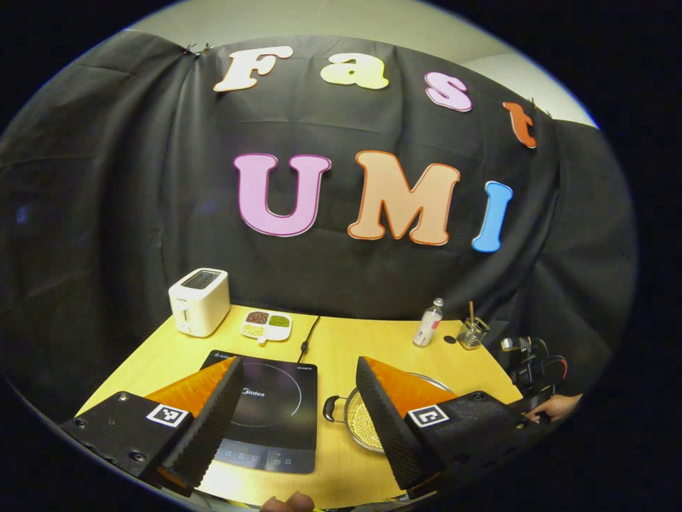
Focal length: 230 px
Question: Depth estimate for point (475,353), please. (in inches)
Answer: ~23.9 in

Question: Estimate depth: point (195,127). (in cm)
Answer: ~54.6 cm

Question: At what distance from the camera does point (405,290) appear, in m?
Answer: ~0.753 m

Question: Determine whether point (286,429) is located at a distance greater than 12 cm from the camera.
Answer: yep

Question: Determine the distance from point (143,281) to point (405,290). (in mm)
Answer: ~941 mm

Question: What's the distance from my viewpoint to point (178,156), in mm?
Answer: ~571 mm

